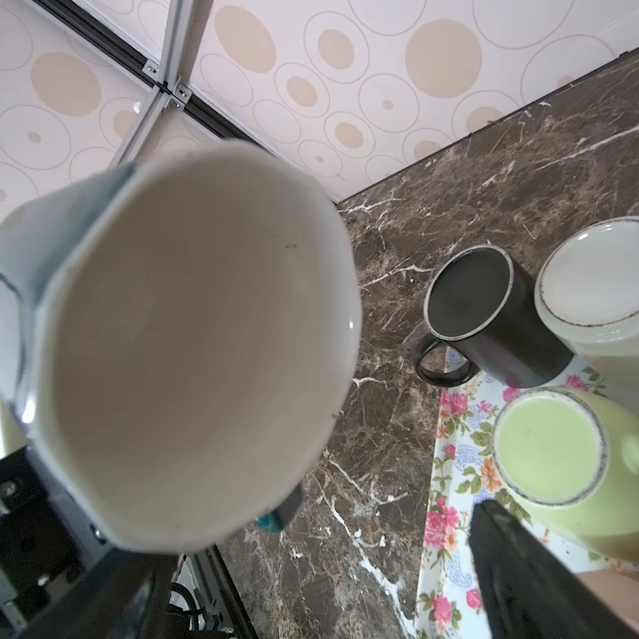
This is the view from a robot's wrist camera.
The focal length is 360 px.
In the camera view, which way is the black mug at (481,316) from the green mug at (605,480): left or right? left
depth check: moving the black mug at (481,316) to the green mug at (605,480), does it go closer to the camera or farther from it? closer
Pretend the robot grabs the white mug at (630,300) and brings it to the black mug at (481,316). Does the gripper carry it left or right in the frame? left
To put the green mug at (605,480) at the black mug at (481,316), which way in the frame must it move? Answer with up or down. up
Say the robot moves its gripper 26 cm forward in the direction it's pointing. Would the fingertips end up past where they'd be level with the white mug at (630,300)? Yes.
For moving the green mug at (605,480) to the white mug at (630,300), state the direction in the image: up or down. up
